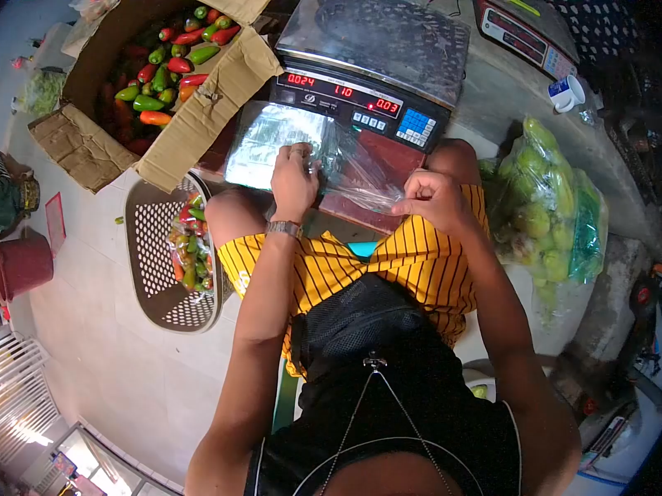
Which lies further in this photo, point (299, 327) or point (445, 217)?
point (299, 327)

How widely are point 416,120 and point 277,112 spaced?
0.277 metres

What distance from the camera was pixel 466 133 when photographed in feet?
2.751

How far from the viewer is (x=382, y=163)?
1.598 ft

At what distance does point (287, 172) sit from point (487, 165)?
2.161ft

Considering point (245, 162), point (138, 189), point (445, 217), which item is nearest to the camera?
point (445, 217)

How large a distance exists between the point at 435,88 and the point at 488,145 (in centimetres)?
70.5

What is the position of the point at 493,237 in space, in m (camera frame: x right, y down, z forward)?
(0.428, -0.027, 0.573)

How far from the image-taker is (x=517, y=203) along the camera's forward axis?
0.521 metres

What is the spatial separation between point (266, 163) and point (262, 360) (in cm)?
37.0

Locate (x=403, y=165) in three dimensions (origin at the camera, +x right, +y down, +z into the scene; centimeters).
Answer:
(15.0, -16.7, 48.7)

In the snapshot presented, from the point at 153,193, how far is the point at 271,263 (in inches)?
21.90

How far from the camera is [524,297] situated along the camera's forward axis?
94.2 centimetres

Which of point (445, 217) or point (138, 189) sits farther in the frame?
point (138, 189)

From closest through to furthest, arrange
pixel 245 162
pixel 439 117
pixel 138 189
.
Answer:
pixel 439 117 < pixel 245 162 < pixel 138 189

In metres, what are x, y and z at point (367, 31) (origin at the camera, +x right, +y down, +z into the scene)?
(0.073, -0.384, 0.328)

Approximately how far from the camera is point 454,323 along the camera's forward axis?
0.416 m

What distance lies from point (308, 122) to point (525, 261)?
2.132 feet

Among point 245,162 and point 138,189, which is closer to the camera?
point 245,162

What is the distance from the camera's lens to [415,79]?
34.8 cm

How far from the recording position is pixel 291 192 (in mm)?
435

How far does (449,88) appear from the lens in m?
0.349

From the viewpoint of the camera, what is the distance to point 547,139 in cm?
42.3
